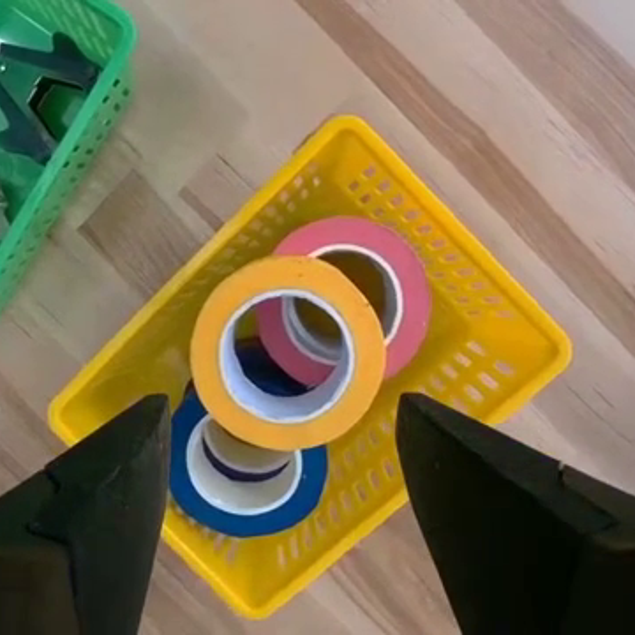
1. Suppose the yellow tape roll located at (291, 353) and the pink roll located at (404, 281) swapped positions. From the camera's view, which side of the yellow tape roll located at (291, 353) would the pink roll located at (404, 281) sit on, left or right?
Left
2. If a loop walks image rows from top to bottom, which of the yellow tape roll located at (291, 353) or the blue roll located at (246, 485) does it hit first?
The yellow tape roll
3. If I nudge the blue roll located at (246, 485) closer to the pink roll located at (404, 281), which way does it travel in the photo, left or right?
Right
